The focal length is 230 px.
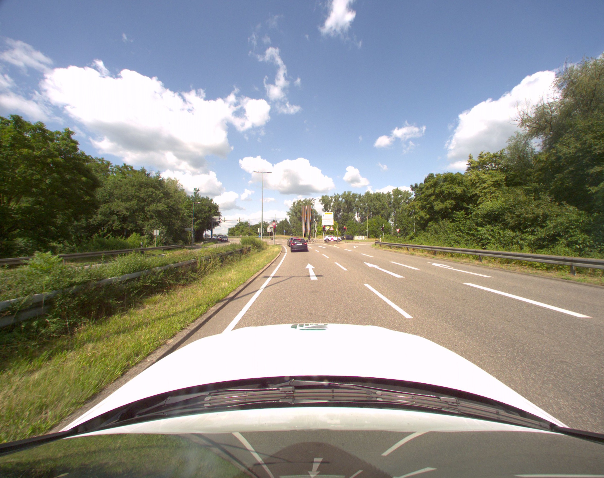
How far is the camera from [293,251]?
2356 centimetres

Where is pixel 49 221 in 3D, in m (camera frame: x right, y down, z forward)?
(-17.41, -1.08, 15.33)

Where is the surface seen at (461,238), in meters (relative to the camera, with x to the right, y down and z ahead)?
(12.49, 0.07, 18.20)

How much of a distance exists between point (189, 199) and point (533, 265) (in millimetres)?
55167

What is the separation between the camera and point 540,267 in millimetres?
9610

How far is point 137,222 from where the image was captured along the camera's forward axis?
2985 centimetres

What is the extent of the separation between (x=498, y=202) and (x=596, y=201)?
5713 mm

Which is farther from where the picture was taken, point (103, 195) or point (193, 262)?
point (103, 195)

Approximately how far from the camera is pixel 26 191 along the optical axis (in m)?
13.2

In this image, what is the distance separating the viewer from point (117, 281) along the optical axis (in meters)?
4.22

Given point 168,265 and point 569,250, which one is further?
point 569,250

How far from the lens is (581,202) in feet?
45.2

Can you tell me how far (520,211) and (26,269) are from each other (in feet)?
67.6

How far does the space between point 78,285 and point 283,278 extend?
5.65 m

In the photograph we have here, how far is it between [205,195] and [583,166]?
63.5m

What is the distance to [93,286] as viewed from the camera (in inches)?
143

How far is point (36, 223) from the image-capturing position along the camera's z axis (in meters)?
15.1

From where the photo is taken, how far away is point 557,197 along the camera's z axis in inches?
590

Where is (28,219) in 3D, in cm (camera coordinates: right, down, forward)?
(-1758, -115, 1430)

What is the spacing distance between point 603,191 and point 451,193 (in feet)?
69.8

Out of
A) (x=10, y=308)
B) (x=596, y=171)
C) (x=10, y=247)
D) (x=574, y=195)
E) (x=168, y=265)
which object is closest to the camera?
(x=10, y=308)

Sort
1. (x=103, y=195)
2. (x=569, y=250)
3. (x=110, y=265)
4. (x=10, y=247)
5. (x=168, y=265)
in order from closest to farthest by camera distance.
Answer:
(x=110, y=265) → (x=168, y=265) → (x=569, y=250) → (x=10, y=247) → (x=103, y=195)

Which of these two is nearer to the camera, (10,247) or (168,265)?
(168,265)
